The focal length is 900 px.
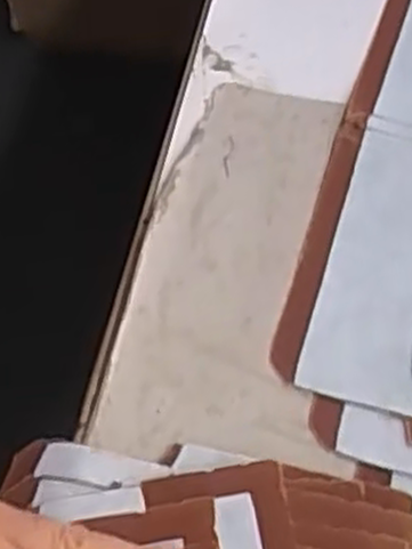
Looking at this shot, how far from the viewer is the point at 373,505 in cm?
27.3

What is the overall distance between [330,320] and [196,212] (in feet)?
0.21

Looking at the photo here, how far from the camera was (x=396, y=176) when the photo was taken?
340 millimetres

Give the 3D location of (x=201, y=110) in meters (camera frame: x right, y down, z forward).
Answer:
(-0.002, -0.066, 0.358)

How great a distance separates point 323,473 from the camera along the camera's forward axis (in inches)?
11.07

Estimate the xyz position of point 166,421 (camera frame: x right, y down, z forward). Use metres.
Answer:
(-0.012, 0.046, 0.291)

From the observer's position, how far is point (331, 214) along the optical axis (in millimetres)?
334

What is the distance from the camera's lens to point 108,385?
0.973ft

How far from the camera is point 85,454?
0.932 ft

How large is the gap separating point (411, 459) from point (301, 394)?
4.0 cm

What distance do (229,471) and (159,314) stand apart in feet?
0.20

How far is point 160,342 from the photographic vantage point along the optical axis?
0.30 metres

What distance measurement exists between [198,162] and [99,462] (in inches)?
4.79

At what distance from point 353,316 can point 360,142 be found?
7.6cm

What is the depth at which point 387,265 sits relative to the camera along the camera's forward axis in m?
0.32

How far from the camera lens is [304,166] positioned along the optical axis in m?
0.35

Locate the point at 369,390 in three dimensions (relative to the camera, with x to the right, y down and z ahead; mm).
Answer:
(53, 38, 296)

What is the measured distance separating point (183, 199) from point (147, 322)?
0.05 metres
